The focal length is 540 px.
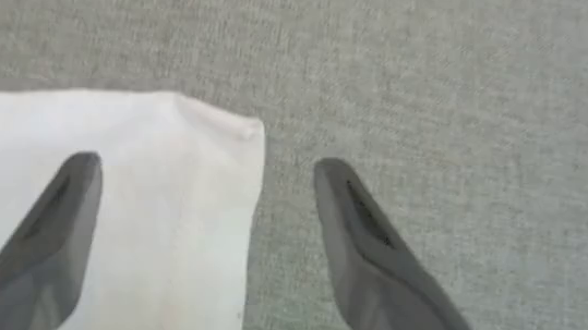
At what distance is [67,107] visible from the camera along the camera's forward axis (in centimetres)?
13.4

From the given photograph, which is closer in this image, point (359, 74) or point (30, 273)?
point (30, 273)

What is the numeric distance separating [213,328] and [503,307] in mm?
77

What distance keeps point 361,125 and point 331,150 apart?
12 millimetres

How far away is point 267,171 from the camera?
147 millimetres

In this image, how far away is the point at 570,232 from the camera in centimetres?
16.8

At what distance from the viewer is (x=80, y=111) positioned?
13.5 centimetres

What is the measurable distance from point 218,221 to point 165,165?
20 millimetres

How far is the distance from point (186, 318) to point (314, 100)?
0.069 m

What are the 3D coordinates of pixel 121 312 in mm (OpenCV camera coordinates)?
(-41, 36, 127)

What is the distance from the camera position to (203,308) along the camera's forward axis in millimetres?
133

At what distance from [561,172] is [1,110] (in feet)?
0.520

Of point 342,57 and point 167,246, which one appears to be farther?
point 342,57

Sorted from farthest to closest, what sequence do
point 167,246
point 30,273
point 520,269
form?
1. point 520,269
2. point 167,246
3. point 30,273

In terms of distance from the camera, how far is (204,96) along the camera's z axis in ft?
0.483

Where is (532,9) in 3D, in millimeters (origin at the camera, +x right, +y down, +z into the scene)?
(77, -51, 187)

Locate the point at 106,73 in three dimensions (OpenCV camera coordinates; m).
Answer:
(-0.051, -0.025, 0.141)

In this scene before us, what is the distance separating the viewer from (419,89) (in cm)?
16.7

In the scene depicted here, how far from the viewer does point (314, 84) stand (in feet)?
0.516

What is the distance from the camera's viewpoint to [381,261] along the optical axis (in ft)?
0.283

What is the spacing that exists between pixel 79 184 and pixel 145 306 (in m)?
0.049

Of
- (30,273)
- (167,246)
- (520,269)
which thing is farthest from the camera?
(520,269)
